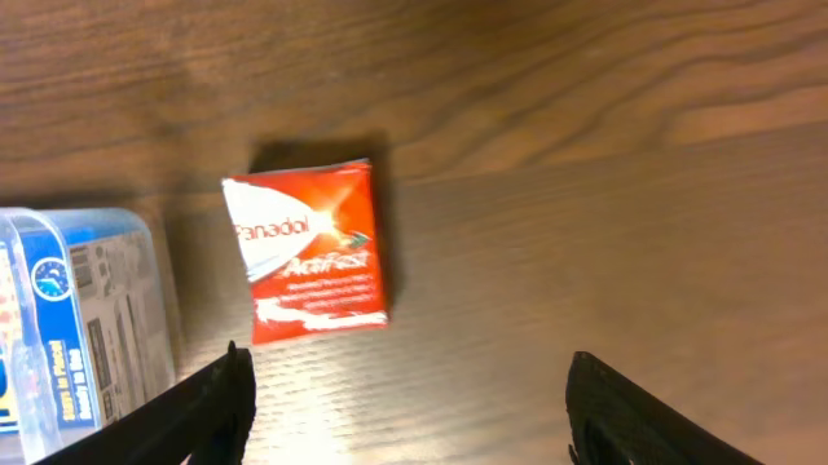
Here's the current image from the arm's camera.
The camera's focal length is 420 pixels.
Fingertips to the container seen at [84, 335], what's the distance? Tell me briefly. -> 15.5 centimetres.
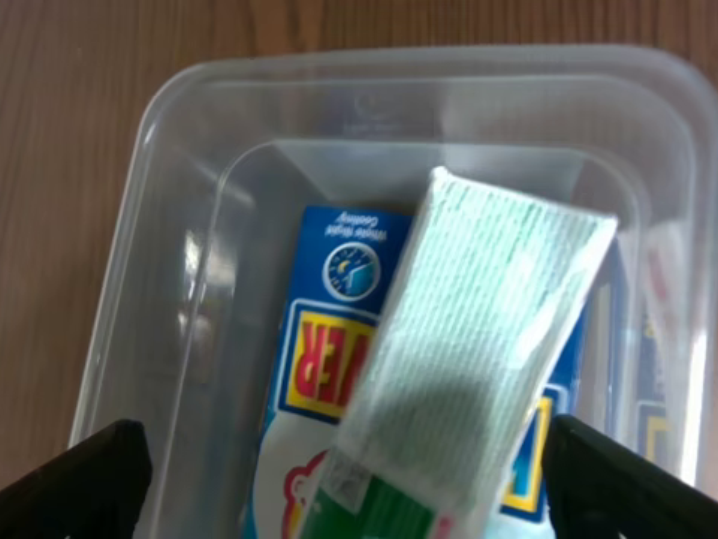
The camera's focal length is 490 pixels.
Fingertips to the container seen at [256, 162], what's the distance? Tell me briefly. -> 10.4 centimetres.
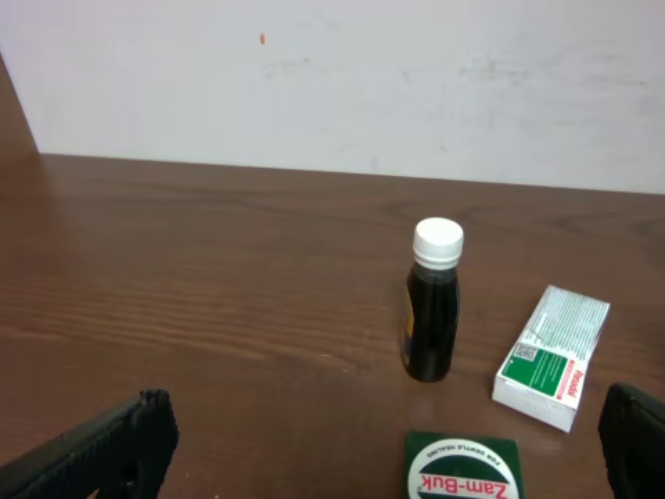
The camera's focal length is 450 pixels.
Fingertips to the white cap seen at [437, 233], what's the distance? Tell me briefly. -> 18.0 centimetres.
